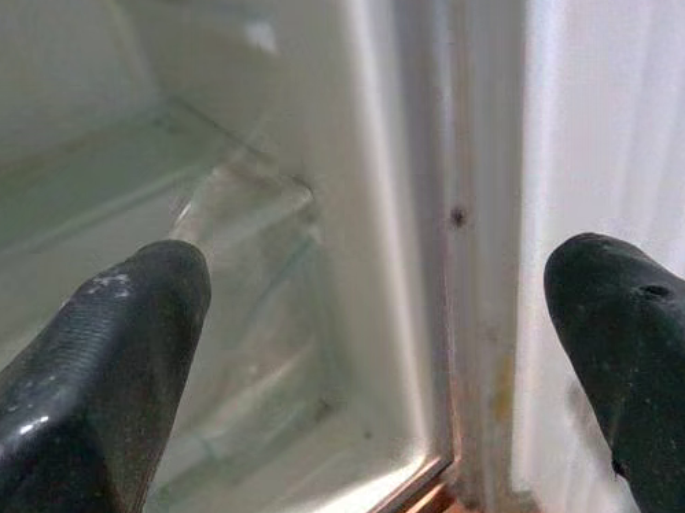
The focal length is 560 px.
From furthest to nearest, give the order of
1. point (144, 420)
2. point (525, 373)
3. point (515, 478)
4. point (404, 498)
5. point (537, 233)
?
point (404, 498), point (515, 478), point (525, 373), point (537, 233), point (144, 420)

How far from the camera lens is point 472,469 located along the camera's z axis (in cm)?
38.6

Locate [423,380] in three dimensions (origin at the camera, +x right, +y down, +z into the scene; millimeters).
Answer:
(50, 78, 354)

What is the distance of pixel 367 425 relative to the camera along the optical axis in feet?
1.510

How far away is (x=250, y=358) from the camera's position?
39.7 centimetres

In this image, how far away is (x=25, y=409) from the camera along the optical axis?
0.185 ft

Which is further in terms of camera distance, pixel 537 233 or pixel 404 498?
pixel 404 498

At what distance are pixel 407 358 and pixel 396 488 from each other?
0.142 metres

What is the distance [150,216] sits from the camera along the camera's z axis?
40.4 centimetres

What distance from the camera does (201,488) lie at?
425mm

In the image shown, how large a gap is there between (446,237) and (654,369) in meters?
0.190

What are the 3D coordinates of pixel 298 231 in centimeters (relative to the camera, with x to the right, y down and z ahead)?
(-2.9, -1.7, 36.0)

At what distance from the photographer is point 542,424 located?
0.963ft

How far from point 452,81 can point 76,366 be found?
7.00 inches

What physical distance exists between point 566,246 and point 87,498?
3.20 inches

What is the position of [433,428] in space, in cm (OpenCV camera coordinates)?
(6.2, 11.8, 38.7)

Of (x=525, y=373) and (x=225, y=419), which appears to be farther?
(x=225, y=419)

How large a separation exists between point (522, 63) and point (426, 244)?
10.8 cm

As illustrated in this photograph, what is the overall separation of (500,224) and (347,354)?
0.699ft

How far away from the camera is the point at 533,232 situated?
223mm

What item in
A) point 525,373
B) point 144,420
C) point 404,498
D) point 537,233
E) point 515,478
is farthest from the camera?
point 404,498

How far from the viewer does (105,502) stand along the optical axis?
6.5 centimetres
